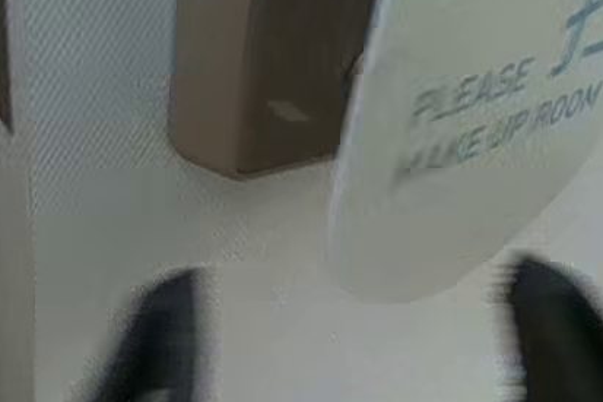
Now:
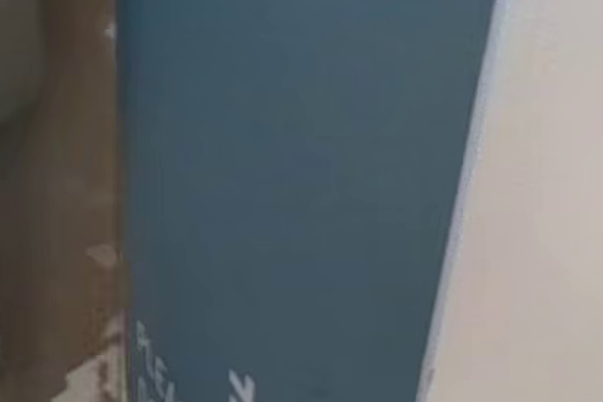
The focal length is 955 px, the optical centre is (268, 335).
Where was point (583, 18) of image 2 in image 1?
out of view
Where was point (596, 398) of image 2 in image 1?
out of view
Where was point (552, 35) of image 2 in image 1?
out of view
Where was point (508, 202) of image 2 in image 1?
out of view
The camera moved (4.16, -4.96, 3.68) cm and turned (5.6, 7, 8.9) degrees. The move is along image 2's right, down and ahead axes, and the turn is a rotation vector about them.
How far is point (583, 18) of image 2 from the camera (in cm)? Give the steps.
In image 1: out of view, so can't triangulate
Estimated depth ≈ 33.1 cm
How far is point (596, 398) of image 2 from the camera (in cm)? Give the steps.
In image 1: out of view, so can't triangulate
Estimated depth ≈ 53.7 cm
